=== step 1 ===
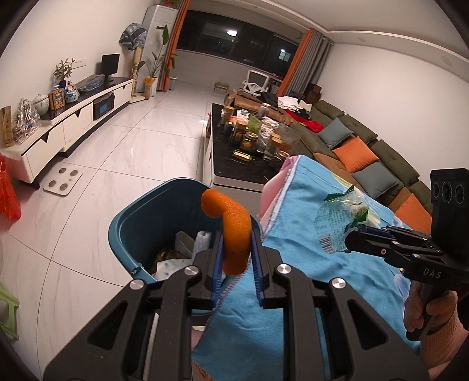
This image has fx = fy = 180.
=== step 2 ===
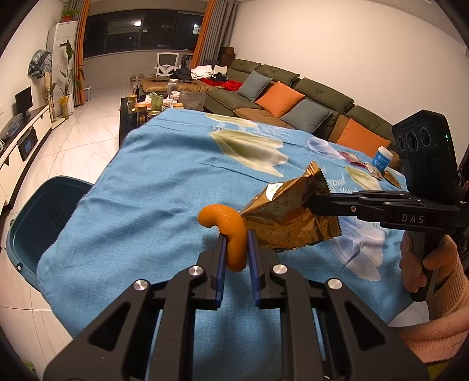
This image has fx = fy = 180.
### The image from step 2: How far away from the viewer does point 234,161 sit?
26.5 centimeters

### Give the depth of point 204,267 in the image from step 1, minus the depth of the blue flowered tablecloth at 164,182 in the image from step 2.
-10.9 centimeters

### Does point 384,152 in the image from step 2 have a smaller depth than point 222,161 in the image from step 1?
Yes

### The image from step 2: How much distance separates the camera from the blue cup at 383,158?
40.7 centimeters

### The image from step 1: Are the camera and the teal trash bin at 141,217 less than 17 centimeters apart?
No

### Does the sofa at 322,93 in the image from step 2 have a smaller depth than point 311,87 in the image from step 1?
Yes

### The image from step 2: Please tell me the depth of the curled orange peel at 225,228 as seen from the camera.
11.4 centimeters

